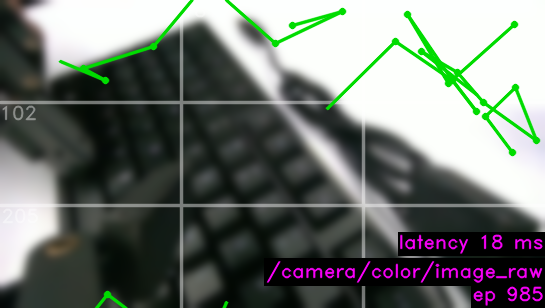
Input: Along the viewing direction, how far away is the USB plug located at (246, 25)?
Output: I'd say 24.3cm.
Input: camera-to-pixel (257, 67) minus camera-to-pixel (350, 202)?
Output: 9.7cm farther.
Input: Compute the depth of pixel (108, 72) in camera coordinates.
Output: Around 20.8cm.
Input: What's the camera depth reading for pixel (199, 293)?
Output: 10.6cm, roughly.
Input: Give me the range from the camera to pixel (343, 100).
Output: It's about 19.0cm away.
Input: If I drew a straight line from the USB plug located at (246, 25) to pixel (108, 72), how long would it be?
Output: ~11.7cm
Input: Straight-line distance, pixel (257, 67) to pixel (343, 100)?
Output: Best guess: 7.5cm.
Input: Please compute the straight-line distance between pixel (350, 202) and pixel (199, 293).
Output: Roughly 7.2cm.
